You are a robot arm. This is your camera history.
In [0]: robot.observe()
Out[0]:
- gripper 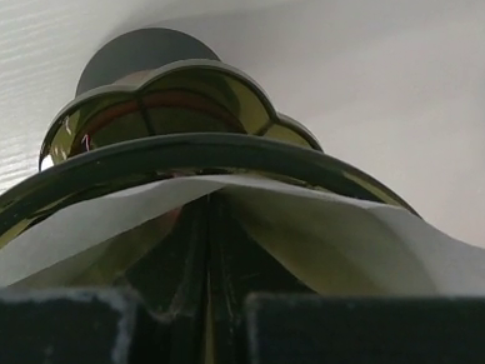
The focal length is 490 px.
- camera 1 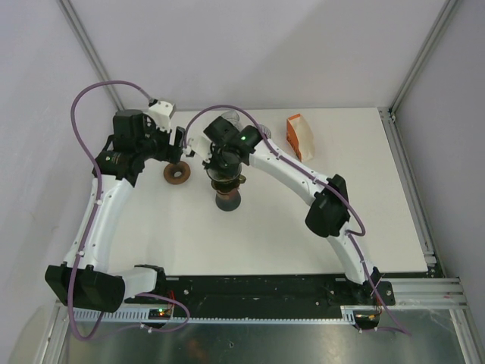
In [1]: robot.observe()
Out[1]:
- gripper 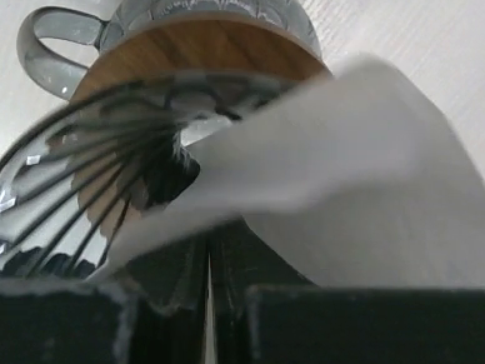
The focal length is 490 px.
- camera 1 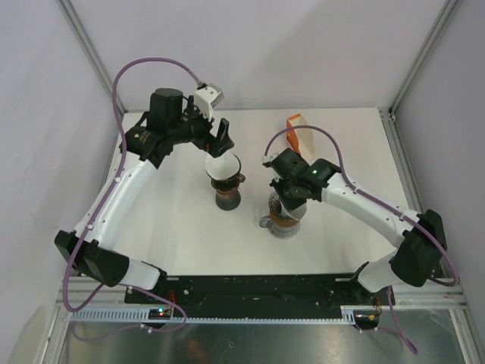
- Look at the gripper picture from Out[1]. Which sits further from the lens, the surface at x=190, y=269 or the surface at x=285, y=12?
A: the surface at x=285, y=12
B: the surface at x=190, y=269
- A: the surface at x=285, y=12
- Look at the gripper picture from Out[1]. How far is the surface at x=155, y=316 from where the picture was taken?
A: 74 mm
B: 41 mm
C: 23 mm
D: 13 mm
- B: 41 mm
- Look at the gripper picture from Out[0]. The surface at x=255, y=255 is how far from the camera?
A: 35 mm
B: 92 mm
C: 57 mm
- B: 92 mm
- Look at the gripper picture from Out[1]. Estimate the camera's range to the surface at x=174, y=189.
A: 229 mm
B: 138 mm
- B: 138 mm
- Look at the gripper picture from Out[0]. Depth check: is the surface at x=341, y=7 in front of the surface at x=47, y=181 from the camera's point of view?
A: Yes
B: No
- B: No
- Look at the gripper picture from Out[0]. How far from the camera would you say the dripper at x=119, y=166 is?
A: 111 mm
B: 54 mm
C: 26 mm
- A: 111 mm
